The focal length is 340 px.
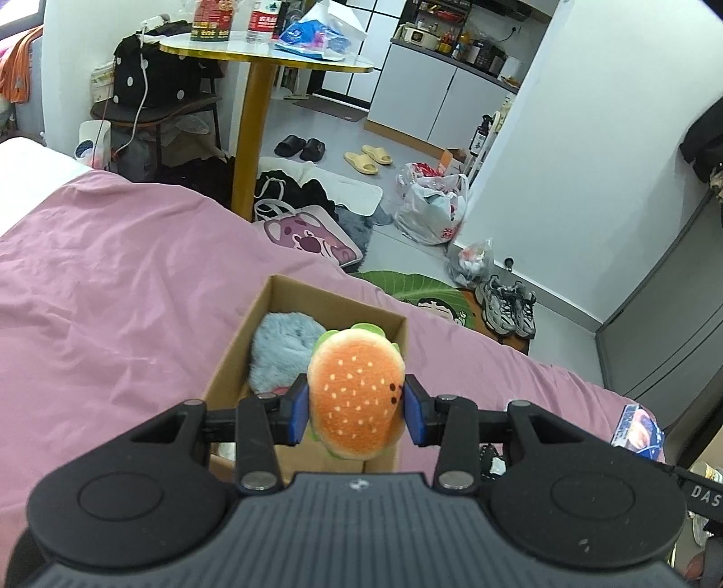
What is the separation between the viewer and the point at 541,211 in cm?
117.8

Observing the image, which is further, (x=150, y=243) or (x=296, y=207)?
(x=296, y=207)

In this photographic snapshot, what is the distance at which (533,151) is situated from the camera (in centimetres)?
104.8

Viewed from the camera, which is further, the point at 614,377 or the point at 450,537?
the point at 614,377

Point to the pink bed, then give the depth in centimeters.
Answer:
(113, 294), 34.9 centimeters

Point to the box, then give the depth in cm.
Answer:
(226, 362), 25.5 cm

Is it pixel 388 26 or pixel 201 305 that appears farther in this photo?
pixel 388 26

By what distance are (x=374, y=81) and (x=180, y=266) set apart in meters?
2.70

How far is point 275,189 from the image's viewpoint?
114.8 centimetres

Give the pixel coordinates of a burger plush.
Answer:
[355, 389]

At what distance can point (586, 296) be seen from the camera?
1.31 meters

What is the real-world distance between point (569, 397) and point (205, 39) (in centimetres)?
99.7

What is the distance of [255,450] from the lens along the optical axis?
0.07m

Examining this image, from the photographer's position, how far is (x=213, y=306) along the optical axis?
0.39m

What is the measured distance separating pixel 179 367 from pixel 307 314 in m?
0.15

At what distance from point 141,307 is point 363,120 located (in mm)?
2529

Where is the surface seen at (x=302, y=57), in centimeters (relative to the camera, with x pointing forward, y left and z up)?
(52.7, 10.9, 48.2)

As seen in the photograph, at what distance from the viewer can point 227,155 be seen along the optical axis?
4.525 ft

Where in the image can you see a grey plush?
[283, 353]

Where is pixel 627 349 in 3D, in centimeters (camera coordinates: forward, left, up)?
(112.2, -119.2, -20.8)

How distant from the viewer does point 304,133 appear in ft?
6.37
